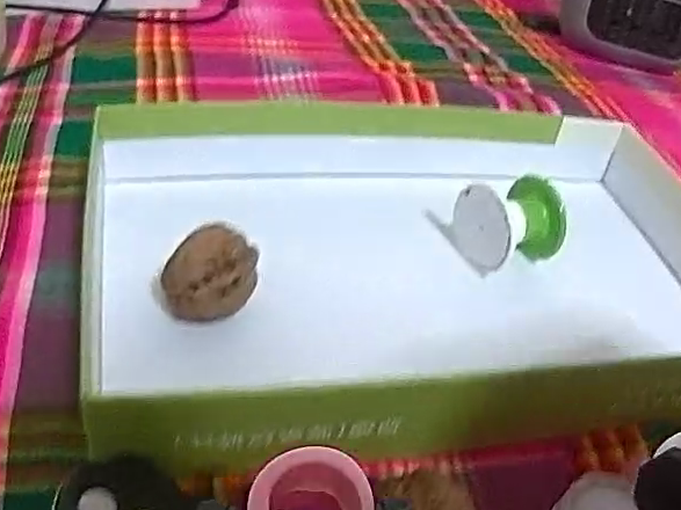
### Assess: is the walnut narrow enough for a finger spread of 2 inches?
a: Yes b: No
a

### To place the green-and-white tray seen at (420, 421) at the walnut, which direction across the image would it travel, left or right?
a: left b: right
a

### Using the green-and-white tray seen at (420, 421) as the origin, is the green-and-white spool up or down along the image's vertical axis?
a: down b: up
b

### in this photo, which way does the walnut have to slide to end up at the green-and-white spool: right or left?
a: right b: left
a

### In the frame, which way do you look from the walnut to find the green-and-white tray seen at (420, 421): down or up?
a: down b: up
a

